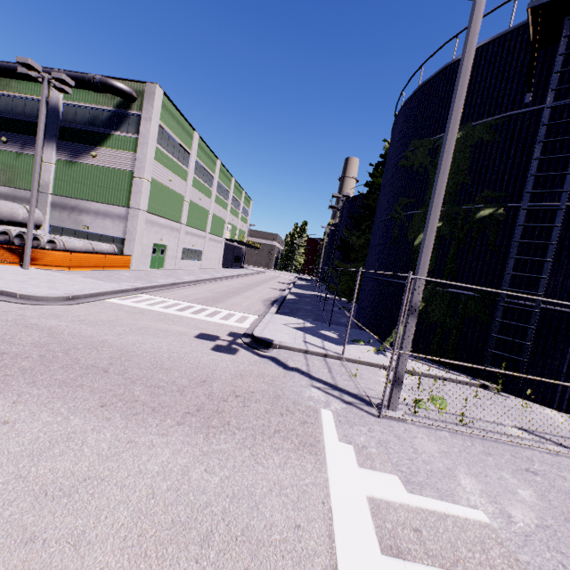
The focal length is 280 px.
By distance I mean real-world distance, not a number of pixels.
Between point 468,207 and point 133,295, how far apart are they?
15.5m

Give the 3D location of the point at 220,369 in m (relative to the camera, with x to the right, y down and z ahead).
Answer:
(-1.68, 2.19, 7.42)

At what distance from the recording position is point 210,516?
3.28 m

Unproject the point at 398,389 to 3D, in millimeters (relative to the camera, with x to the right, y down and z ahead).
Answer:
(2486, 2291, 6238)

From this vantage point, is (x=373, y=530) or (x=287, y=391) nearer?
(x=373, y=530)

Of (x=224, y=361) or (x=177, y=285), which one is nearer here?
(x=224, y=361)

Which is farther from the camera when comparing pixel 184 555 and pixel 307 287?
pixel 307 287

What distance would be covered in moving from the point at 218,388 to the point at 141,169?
22965 mm

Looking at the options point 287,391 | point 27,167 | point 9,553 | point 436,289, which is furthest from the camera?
point 27,167

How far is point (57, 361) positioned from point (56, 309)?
4819 millimetres

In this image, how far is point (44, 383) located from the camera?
5.36 meters

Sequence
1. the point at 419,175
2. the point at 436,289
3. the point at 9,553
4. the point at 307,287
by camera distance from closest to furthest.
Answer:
the point at 9,553, the point at 436,289, the point at 419,175, the point at 307,287

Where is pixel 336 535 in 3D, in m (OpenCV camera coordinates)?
(0.60, 2.92, 3.32)

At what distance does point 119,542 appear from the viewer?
9.28 feet

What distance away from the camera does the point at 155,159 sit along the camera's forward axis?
24594 millimetres

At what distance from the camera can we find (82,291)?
12.1m

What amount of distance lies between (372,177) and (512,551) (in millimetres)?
25532

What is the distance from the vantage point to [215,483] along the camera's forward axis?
376 cm

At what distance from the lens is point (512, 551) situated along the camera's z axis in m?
3.52

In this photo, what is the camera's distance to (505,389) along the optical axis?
918 centimetres

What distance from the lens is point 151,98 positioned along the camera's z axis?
897 inches

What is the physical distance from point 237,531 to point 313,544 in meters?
0.86

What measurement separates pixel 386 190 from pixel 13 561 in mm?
17082
